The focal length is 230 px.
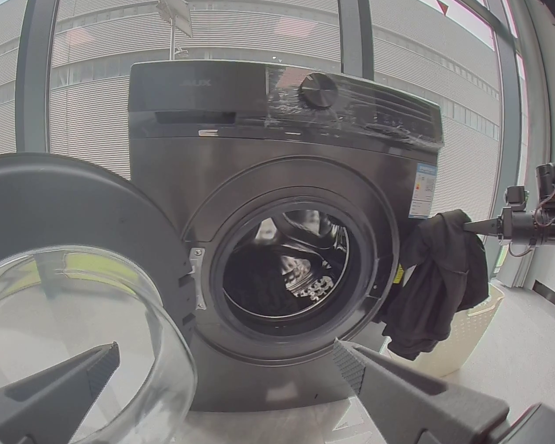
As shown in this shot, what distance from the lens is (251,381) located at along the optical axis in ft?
1.593

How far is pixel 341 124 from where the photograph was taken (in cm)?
35.5

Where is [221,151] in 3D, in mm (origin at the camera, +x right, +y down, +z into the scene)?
(-81, -107, 330)

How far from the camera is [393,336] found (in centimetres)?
43.6

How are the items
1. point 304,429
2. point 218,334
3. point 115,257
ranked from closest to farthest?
point 115,257, point 218,334, point 304,429

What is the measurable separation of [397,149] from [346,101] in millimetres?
130

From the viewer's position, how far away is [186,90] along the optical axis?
0.941 ft

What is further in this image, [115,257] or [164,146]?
[164,146]

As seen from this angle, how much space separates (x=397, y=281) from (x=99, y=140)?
1.188 meters

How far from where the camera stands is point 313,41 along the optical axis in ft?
2.966

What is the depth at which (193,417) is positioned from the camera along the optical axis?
0.484 metres

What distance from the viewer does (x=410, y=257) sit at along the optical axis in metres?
0.424

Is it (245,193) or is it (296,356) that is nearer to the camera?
(245,193)

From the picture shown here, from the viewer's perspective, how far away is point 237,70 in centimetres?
30.4

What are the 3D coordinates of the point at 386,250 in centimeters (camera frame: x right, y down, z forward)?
(22.8, 5.7, 46.6)

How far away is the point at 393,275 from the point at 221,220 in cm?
38.9

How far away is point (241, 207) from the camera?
36.9 cm

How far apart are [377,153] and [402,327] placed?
13.01 inches

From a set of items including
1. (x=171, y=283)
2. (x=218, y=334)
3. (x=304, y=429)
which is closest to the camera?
(x=171, y=283)

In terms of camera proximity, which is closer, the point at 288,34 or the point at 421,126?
the point at 421,126

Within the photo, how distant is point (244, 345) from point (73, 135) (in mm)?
1111

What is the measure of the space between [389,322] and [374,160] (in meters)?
0.330

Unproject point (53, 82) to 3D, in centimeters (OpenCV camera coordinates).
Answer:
(-99.5, -69.5, 63.3)
